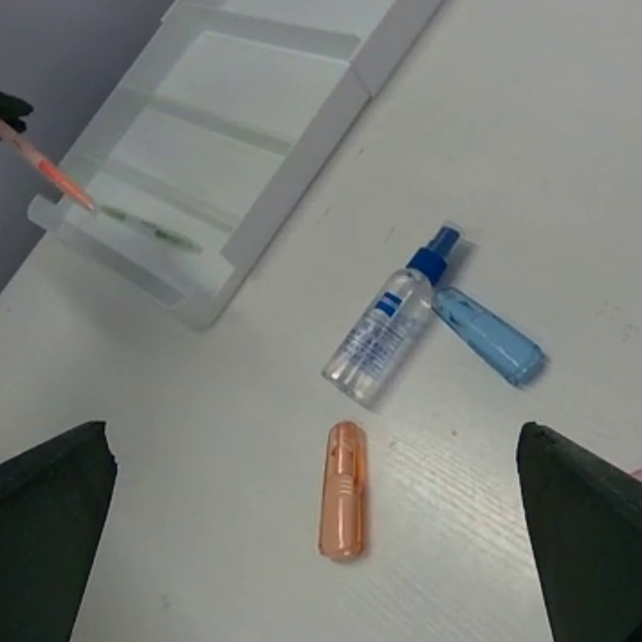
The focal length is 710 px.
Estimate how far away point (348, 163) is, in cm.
55.4
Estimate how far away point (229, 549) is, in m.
0.460
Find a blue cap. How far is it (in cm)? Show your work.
Location: (430, 260)
Edge pixels: (423, 273), (452, 227)
Apparent span = sqrt((452 - 423)^2 + (273 - 227)^2) = 54 px
Actual span: about 3.6 cm
Depth = focal length * actual span / apparent span = 710 * 3.6 / 54 = 47.3 cm
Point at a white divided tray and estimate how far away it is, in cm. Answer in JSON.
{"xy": [294, 22], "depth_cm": 61.4}
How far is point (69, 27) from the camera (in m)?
0.699
